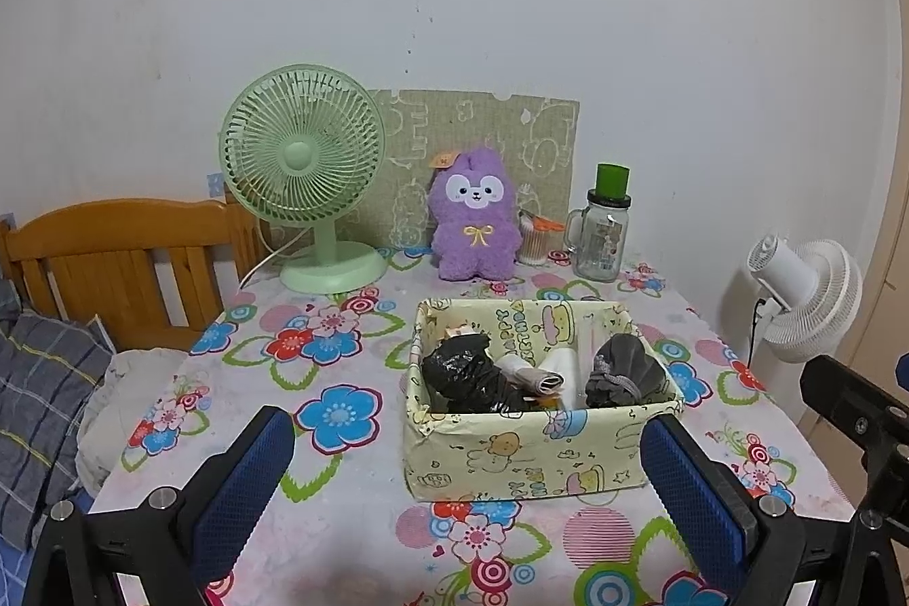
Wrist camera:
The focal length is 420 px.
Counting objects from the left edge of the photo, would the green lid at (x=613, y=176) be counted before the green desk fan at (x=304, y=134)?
no
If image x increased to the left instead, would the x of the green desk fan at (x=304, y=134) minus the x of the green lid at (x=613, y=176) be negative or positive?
positive
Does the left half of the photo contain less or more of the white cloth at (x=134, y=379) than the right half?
more
